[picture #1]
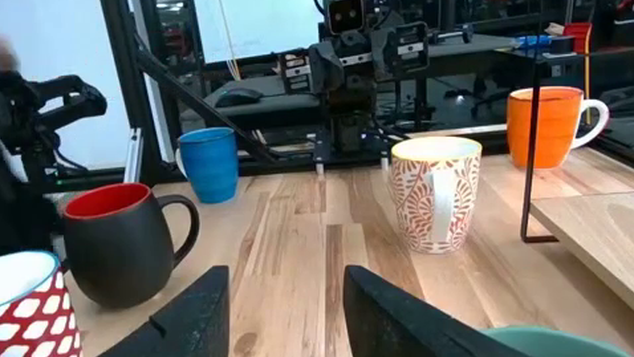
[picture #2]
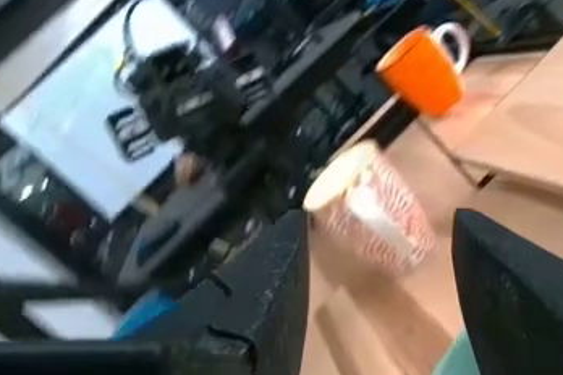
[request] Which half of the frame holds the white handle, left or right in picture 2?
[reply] Right
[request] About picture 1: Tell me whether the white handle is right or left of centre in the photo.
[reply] Right
